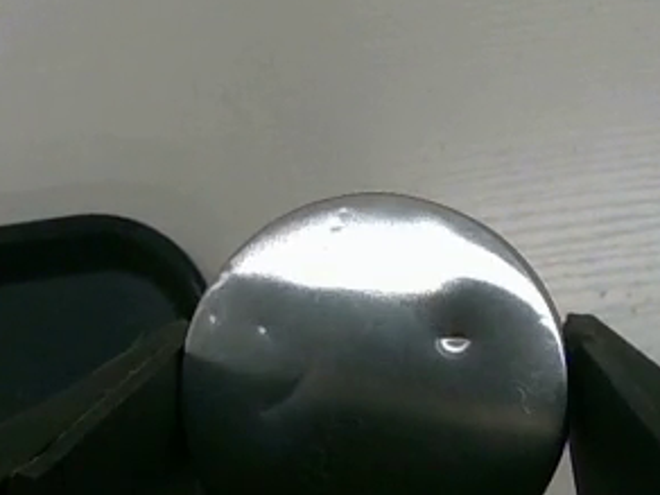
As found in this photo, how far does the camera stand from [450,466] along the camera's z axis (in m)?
0.121

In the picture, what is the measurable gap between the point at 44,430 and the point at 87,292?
0.199 m

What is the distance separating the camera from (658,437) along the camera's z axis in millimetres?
90

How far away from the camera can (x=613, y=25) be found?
0.279 meters

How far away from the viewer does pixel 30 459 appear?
0.091 metres

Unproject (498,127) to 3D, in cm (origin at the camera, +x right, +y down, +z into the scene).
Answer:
(5.4, -3.8, 28.1)

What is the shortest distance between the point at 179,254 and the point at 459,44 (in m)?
0.111

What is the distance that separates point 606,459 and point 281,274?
5.1 centimetres

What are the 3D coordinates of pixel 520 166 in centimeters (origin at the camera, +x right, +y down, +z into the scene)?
(6.1, -2.6, 27.8)

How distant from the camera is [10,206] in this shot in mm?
302

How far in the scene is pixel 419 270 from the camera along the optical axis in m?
0.125

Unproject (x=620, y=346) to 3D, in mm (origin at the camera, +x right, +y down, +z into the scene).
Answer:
(41, 14, 124)

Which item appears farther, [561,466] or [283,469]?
[561,466]

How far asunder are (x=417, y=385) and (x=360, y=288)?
0.016m

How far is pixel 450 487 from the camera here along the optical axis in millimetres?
121

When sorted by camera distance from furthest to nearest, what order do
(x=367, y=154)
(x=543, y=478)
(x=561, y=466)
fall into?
(x=367, y=154) > (x=561, y=466) > (x=543, y=478)

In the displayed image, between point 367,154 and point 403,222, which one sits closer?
point 403,222

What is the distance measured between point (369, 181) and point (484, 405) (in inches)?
6.68

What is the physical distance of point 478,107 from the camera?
0.282 meters

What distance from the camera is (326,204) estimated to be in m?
0.132

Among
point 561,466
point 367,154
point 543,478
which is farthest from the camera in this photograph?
point 367,154

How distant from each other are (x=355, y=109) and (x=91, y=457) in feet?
0.664

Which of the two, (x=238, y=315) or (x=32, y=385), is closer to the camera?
(x=238, y=315)
